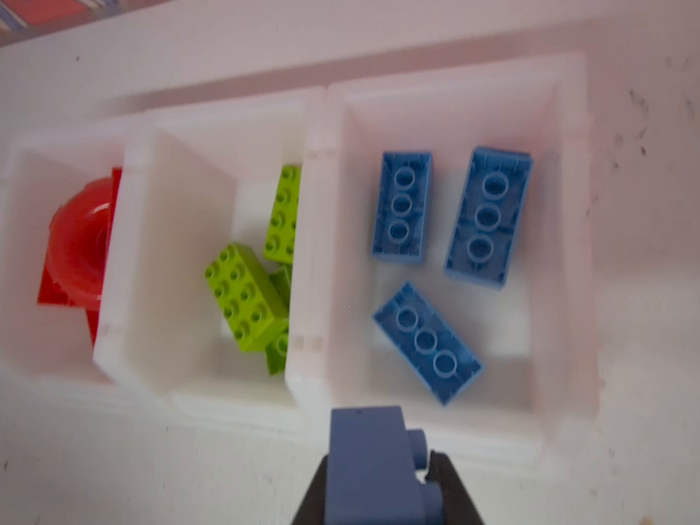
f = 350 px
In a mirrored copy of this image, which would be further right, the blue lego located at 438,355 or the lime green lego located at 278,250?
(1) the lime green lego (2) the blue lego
1
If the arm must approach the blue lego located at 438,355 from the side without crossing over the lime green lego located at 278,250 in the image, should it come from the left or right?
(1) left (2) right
2
